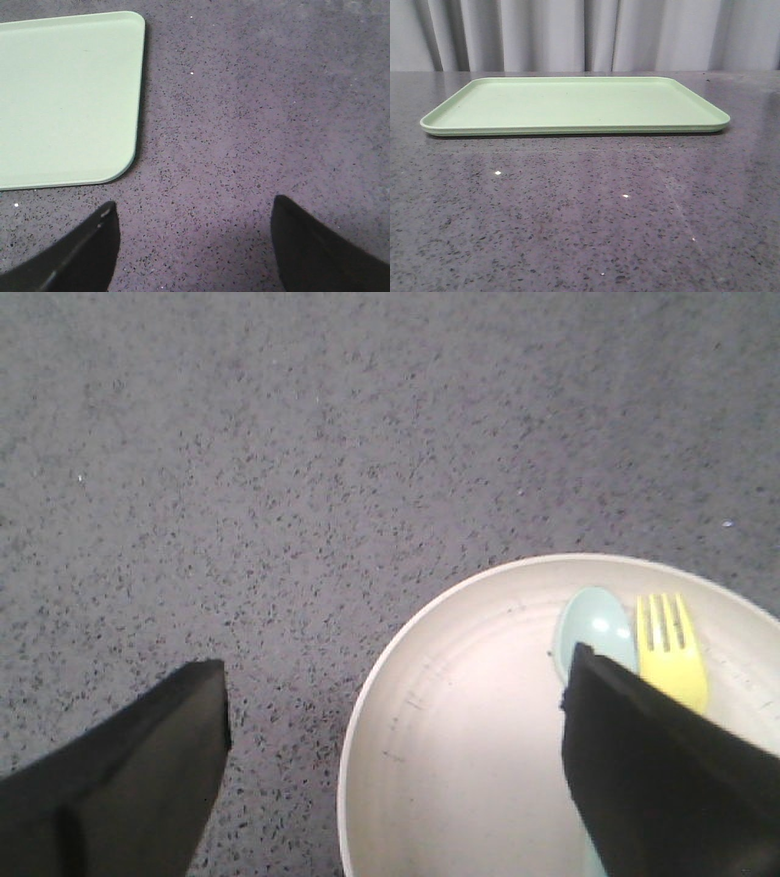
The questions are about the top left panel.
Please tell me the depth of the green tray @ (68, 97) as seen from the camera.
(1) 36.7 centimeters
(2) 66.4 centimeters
1
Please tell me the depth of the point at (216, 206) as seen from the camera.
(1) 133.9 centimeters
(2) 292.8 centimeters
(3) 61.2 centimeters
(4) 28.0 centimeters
4
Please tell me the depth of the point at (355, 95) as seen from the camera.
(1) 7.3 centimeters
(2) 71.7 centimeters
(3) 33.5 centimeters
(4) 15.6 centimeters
3
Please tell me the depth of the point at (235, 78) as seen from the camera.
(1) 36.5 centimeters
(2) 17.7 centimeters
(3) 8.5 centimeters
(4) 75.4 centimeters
1
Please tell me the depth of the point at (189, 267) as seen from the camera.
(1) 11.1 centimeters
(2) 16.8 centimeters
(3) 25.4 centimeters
3
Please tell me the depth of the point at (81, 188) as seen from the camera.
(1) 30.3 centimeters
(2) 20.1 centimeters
1
